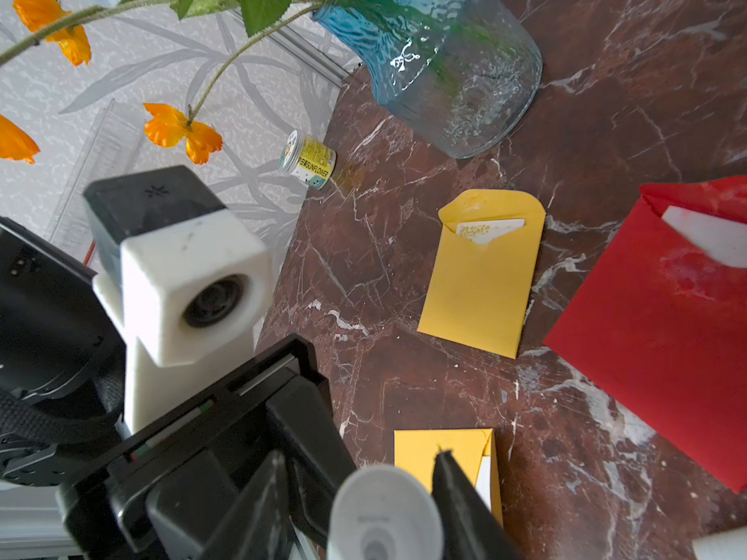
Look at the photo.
Swiping on a touchscreen showing this image from the small yellow envelope at pixel [470, 444] straight over to the red envelope at pixel [721, 349], would the swipe go right or left?
Answer: right
Supposing the image were spun a quarter turn four times, would the red envelope at pixel [721, 349] lie to the left or right of the white card at pixel [481, 232]?
Answer: right
Using a camera frame where z increases straight out from the lens, is the z value of the red envelope at pixel [721, 349] smaller than that of the small yellow envelope at pixel [470, 444]?
Answer: yes
If the white card at pixel [481, 232] were perfectly sharp in this shot, would any blur on the red envelope at pixel [721, 349] come from it being in front of the focus or behind the focus?
Answer: in front of the focus
